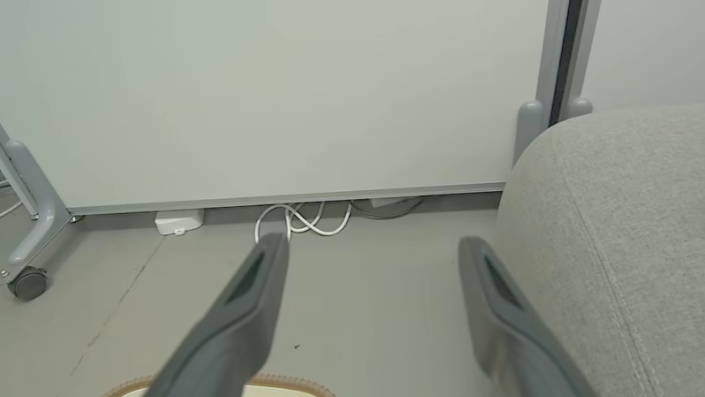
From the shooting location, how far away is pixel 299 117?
2.465 feet

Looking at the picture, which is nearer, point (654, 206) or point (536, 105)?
point (654, 206)

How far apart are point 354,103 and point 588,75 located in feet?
1.228

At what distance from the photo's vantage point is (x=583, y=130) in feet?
1.354

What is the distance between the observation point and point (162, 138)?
799 mm

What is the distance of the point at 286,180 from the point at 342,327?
1.000ft

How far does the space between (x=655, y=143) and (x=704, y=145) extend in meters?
0.036

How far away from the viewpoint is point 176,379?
0.222 feet

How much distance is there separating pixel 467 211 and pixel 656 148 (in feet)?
1.713

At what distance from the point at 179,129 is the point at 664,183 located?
0.727 m

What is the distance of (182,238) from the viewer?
35.84 inches

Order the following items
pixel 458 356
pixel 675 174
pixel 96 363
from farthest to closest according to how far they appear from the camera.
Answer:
pixel 96 363 → pixel 458 356 → pixel 675 174

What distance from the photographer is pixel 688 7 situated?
0.587 metres

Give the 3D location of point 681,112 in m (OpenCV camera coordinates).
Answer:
(0.320, -0.084, 0.400)

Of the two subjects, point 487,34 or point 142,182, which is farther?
point 142,182

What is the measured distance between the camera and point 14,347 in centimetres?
72.8

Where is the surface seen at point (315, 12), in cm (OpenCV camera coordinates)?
(-5.3, -27.1, 64.9)

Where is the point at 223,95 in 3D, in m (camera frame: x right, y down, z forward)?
(-0.213, -0.170, 0.740)

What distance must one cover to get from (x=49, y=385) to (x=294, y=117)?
0.569 meters

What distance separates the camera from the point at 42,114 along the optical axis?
790mm

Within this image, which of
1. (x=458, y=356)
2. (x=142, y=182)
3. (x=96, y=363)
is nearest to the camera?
(x=458, y=356)

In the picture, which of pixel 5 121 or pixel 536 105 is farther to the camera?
pixel 5 121

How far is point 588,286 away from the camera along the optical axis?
279 millimetres
